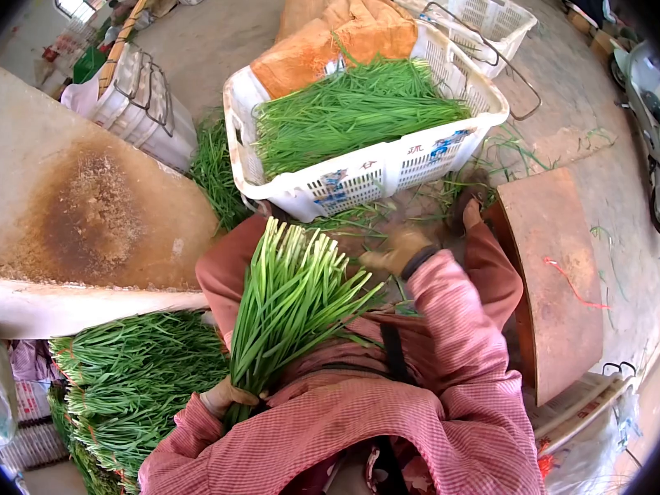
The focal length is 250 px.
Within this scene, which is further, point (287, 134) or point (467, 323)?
point (287, 134)

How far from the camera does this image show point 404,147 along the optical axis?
0.503 m

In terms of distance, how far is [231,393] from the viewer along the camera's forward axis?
0.326m

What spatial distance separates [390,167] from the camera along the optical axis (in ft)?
1.876

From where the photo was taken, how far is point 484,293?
391 millimetres

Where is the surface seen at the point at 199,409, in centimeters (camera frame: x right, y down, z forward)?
(-20.6, 25.9, 30.1)

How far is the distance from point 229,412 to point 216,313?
0.196 metres

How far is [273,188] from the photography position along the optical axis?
1.689 ft

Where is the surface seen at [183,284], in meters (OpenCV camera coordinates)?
(-0.333, 0.084, 0.504)

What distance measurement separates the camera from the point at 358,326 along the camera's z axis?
0.441 meters

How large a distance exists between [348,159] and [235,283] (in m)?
0.326

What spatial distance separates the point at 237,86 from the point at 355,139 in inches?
16.34

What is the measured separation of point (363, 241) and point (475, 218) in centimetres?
36.7

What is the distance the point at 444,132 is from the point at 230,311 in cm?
56.2

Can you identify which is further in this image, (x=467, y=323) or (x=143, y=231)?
(x=143, y=231)

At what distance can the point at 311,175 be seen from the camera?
0.494 m

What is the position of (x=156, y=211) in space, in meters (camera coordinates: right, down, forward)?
(-0.413, -0.088, 0.496)

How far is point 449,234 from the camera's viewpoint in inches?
30.70

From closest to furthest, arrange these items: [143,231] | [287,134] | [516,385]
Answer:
[516,385]
[143,231]
[287,134]

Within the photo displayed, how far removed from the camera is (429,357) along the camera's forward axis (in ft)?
1.306

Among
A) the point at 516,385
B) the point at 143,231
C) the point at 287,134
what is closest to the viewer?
the point at 516,385

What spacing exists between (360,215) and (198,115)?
1002 mm

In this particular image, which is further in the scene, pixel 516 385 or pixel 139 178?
pixel 139 178
